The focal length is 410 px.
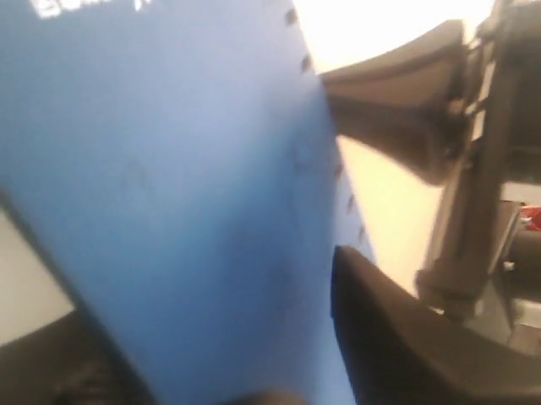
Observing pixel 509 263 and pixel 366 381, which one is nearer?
pixel 366 381

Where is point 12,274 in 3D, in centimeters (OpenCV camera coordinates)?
(-7.5, 2.7, 12.3)

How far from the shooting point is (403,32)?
295 mm

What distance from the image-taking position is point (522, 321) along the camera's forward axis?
0.425 m

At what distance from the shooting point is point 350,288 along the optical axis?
0.105m

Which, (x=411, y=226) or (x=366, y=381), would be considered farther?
(x=411, y=226)

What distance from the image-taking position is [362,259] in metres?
0.111

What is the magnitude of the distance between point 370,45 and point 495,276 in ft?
0.845

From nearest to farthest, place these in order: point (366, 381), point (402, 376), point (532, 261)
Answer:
point (402, 376)
point (366, 381)
point (532, 261)

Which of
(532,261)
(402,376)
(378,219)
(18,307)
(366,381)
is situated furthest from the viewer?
(532,261)

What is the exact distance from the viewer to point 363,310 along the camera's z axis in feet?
0.315

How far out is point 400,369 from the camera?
74mm

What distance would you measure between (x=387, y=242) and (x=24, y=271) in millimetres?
224

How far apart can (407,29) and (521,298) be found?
0.932 feet

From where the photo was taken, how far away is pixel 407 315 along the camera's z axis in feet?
0.267

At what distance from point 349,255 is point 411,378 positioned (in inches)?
1.79

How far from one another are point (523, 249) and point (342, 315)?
1.194ft

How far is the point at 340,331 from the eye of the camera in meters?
0.113

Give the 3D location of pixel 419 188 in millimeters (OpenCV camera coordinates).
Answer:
(117, 4, 325)

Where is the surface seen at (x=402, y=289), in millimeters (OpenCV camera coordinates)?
(30, 24, 94)

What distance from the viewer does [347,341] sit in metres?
0.107
